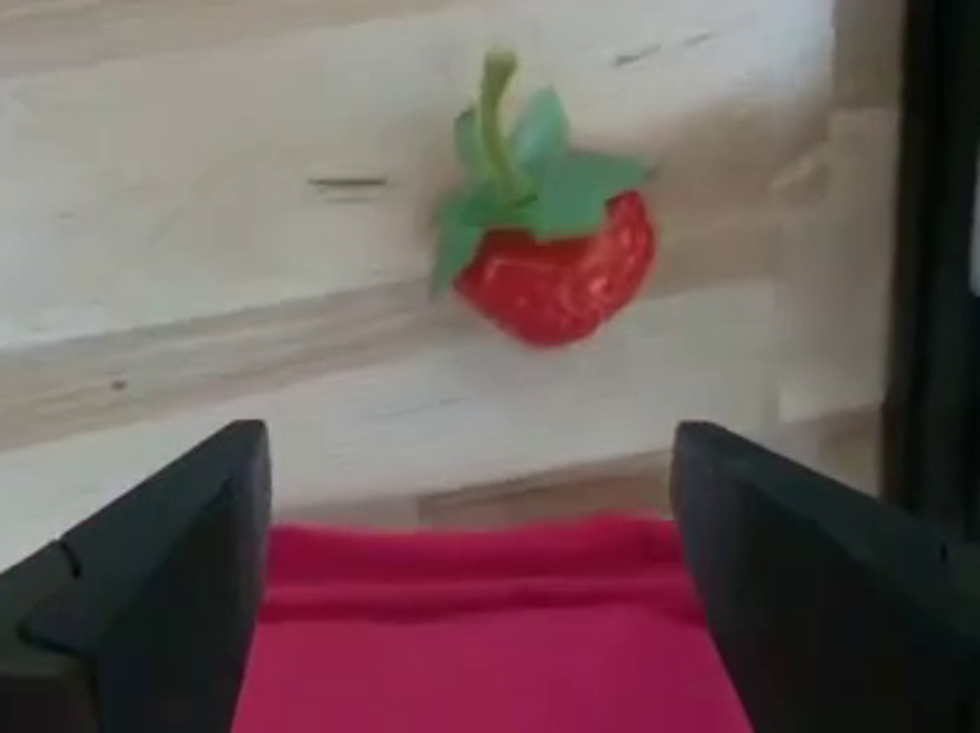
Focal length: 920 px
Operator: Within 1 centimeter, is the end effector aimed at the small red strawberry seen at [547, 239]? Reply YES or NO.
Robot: NO
